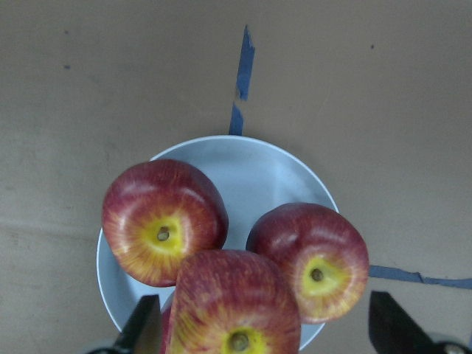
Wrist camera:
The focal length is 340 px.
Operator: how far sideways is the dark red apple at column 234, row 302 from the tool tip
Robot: left by 1.3 centimeters
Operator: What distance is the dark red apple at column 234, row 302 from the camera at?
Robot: 14.4 centimeters
